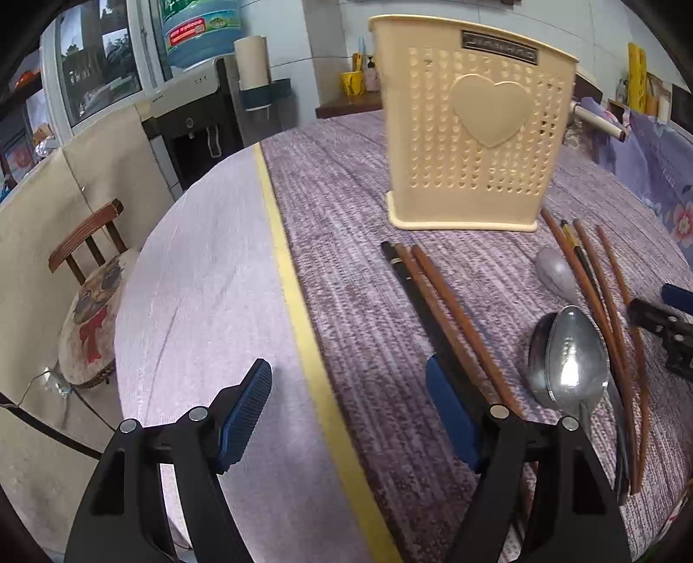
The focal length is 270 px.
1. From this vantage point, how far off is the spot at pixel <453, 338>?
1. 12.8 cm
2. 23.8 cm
1
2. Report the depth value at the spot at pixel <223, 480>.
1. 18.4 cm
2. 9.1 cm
2
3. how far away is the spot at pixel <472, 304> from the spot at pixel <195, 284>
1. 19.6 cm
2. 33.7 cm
1
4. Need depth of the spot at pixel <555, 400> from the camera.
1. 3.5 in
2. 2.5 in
1
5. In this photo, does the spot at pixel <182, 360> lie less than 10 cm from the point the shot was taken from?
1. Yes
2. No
2
